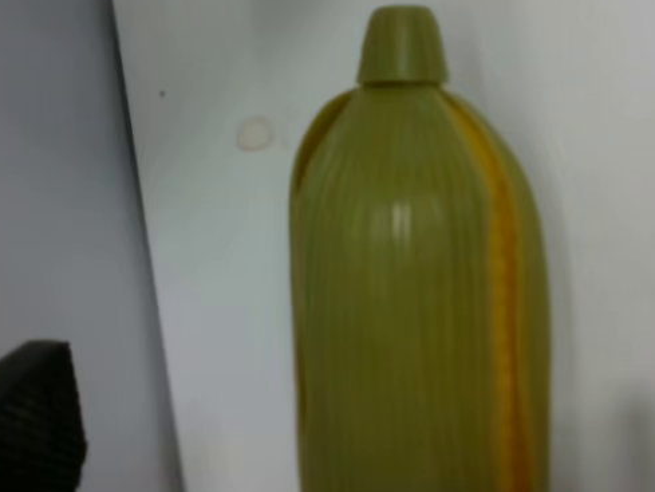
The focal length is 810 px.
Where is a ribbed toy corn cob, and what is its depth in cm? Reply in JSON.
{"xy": [417, 321], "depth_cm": 13.4}
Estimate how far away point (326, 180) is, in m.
0.142
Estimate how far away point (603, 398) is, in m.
0.170
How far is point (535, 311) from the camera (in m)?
0.145
